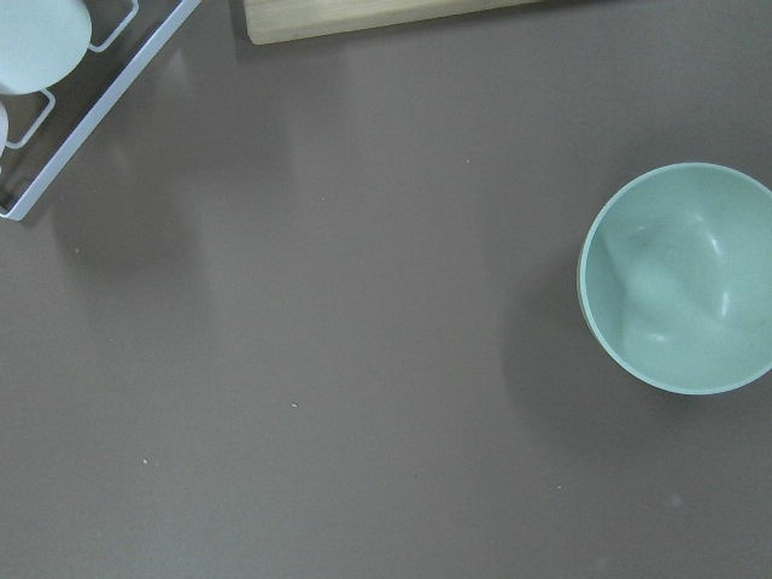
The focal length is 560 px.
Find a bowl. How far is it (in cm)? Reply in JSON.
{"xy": [673, 278], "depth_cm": 38.6}
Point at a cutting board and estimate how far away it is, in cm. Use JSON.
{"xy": [274, 21], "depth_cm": 37.8}
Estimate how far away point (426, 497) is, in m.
0.383
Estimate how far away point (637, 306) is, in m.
0.385
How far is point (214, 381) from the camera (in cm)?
38.8
